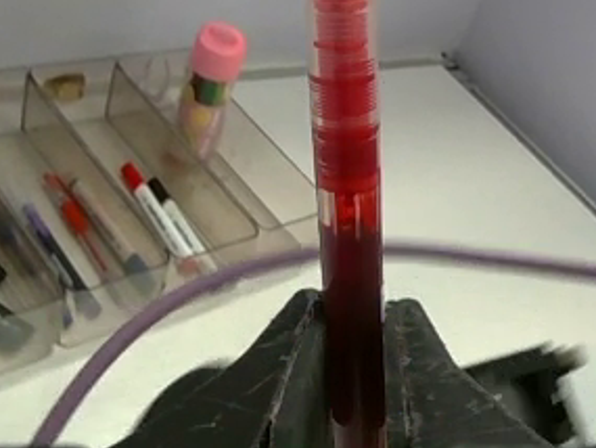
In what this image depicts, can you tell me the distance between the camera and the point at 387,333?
0.119 m

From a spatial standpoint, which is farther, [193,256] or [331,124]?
[193,256]

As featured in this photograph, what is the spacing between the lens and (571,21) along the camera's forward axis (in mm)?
967

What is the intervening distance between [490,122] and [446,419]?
3.111ft

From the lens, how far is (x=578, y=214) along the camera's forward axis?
0.904 metres

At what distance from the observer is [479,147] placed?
0.946 meters

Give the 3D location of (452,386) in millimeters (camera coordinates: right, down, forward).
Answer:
(19, 19, 97)

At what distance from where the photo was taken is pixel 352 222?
0.388 feet

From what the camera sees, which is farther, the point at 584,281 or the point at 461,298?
the point at 584,281

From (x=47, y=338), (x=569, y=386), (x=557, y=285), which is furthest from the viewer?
(x=557, y=285)

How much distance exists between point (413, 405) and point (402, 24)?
0.982 m

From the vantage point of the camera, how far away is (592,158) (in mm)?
975

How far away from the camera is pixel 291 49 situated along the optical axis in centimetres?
95.3

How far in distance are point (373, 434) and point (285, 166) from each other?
1.910 feet

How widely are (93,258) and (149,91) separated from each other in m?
0.189

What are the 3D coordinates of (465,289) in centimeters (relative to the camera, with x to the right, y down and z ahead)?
(15.6, 6.1, 74.8)

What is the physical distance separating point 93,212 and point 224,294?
12.3cm

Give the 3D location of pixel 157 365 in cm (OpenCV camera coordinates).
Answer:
(-9.7, 9.9, 59.1)

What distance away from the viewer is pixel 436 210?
0.827m

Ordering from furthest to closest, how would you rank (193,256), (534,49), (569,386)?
(534,49) → (193,256) → (569,386)

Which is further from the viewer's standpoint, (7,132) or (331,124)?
(7,132)

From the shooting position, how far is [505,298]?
75.8 cm
